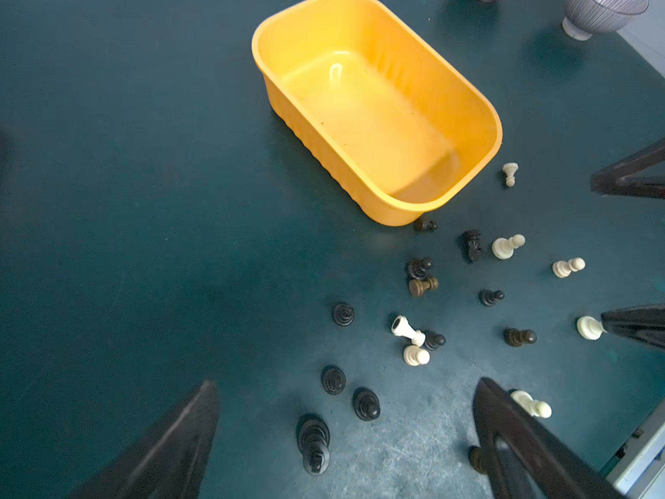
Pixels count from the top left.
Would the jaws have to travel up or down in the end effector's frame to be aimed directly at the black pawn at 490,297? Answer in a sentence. Move the gripper down.
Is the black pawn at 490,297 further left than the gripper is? no
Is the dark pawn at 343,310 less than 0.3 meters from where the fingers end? yes
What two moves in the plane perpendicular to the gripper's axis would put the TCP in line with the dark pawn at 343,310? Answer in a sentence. It's 0.001 meters left and 0.074 meters down.
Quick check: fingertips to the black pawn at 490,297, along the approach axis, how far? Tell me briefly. 0.157 meters or so.
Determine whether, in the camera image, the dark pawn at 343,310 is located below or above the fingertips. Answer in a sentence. In the camera image, the dark pawn at 343,310 is above the fingertips.
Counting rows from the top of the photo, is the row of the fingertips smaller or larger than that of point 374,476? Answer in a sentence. The row number is smaller for the fingertips.
